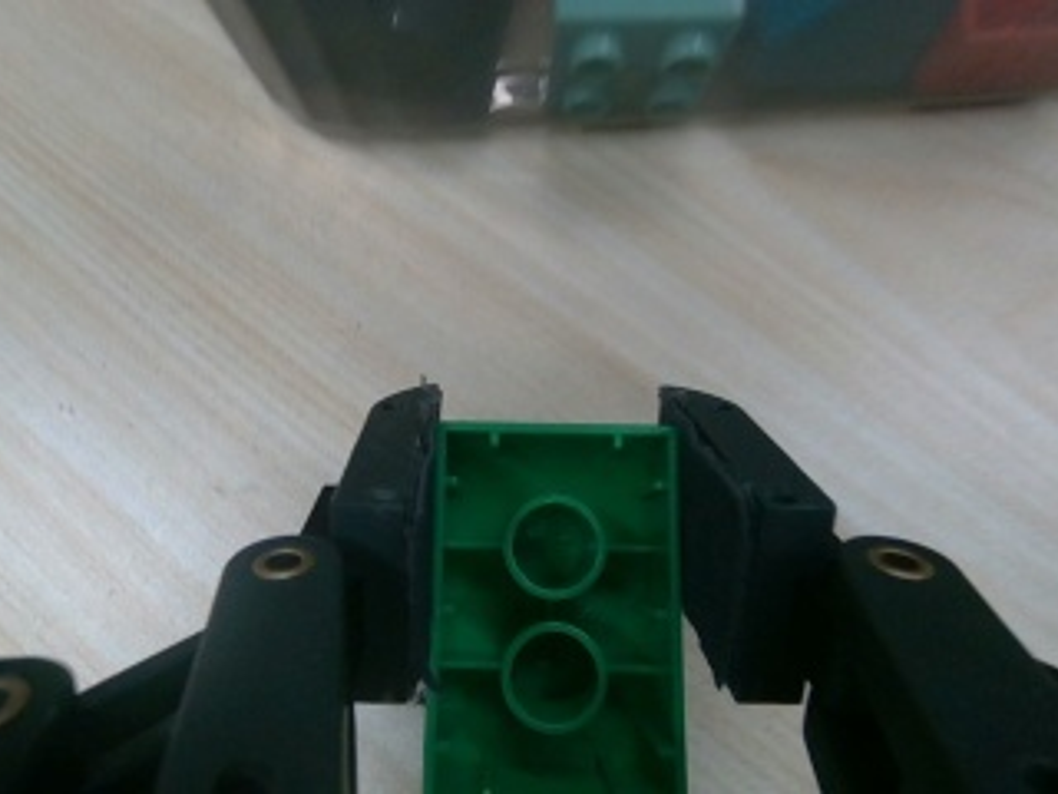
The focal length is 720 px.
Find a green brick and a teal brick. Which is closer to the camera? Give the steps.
Green brick: pixel (550, 580), depth ≈ 8.4 cm
Teal brick: pixel (639, 54), depth ≈ 12.7 cm
Depths: 8.4 < 12.7
Closer: green brick
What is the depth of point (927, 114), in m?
0.152
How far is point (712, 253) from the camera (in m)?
0.145
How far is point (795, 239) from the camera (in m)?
0.145
